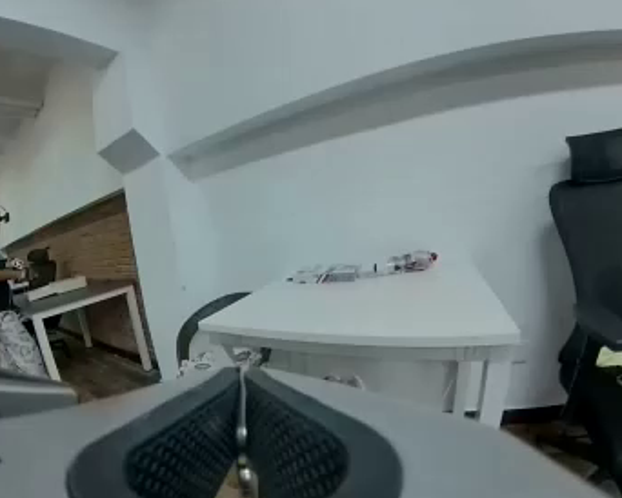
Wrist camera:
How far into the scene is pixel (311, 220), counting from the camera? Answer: About 123 cm.
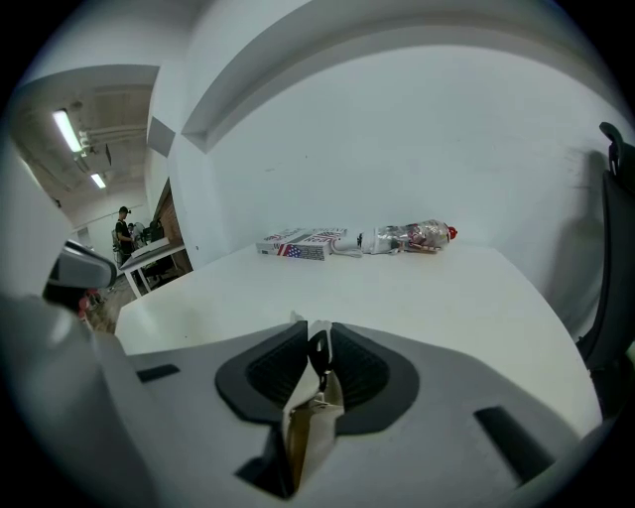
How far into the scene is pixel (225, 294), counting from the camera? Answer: About 26 cm.
